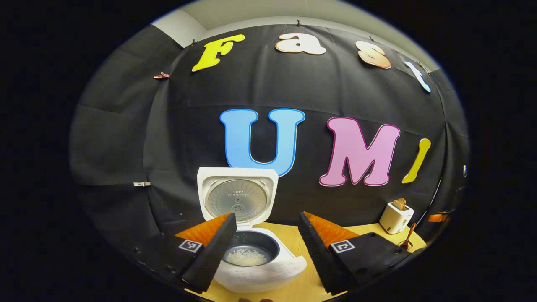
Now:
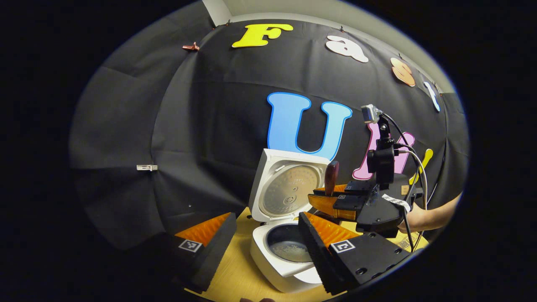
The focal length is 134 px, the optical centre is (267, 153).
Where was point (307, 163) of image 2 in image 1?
[241, 177]
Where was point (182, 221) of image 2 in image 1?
[178, 225]
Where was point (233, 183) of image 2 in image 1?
hidden
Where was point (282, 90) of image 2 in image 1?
[231, 107]
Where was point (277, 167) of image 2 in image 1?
[210, 183]
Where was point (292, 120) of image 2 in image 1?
[243, 134]
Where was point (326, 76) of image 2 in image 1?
[273, 82]
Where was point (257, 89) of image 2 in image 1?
[212, 111]
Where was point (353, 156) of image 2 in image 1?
[316, 161]
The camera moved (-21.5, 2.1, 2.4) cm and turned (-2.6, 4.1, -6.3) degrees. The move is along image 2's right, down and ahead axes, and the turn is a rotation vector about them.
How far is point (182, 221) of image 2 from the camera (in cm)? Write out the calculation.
Same point in image 1: (178, 225)
Lens distortion: too large to triangulate
Depth by eye ≈ 55.1 cm
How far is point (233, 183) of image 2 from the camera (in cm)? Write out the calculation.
Same point in image 1: hidden, so can't triangulate
Depth by eye ≈ 62.6 cm
